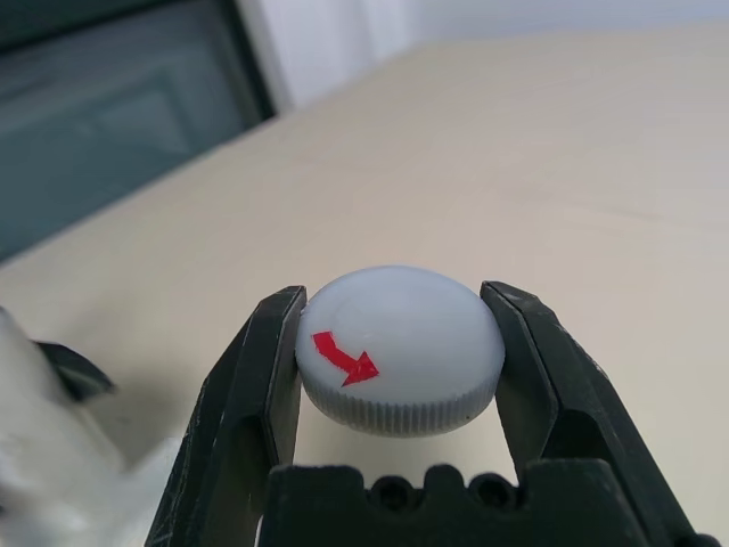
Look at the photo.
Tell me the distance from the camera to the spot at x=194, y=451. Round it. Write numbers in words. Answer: seven centimetres
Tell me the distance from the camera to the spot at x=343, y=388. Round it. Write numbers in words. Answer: ten centimetres
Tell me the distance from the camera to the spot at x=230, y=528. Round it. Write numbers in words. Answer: seven centimetres
